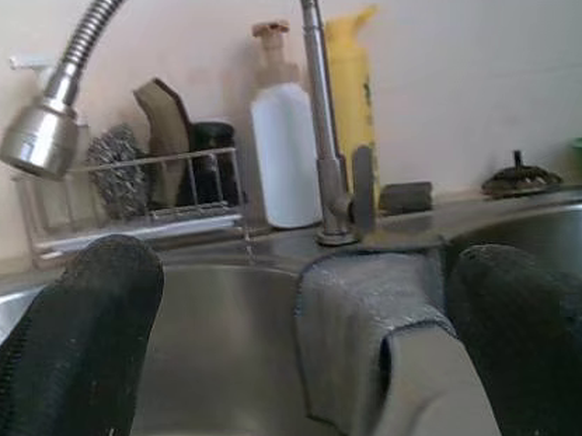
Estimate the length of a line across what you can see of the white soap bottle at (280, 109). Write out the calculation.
True span ≈ 19.4 cm
Endpoints: (270, 23), (296, 227)
Span in pixels = √((296 − 270)² + (227 − 23)²) = 206 px
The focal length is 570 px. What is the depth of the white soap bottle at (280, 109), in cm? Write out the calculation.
Distance from the camera = focal length × true span / span in pixels = 570 × 19.4 / 206 = 53.7 cm
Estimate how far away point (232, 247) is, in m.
0.519
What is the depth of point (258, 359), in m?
0.472
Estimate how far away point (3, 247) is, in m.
0.591
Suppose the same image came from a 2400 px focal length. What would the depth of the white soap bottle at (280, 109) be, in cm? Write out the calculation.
Distance from the camera = focal length × true span / span in pixels = 2400 × 19.4 / 206 = 226.0 cm
